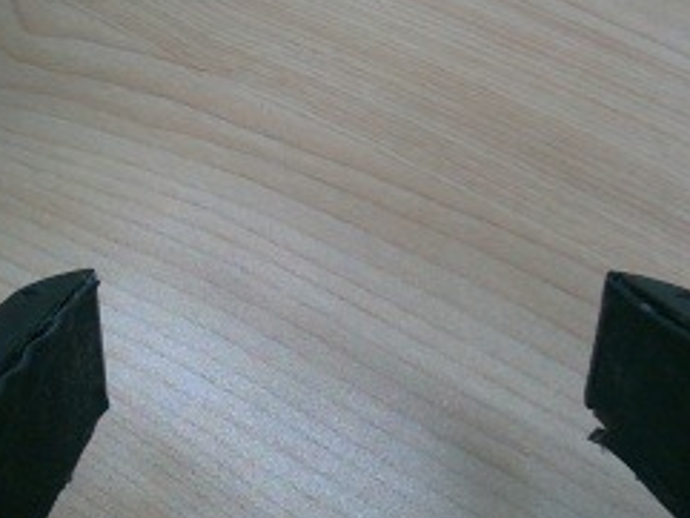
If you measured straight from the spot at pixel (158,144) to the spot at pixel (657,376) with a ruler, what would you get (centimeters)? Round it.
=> Around 13 cm
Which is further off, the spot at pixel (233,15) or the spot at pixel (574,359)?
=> The spot at pixel (233,15)
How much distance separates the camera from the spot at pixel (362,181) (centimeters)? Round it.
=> Around 16 cm
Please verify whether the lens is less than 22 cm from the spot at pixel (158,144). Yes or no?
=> Yes
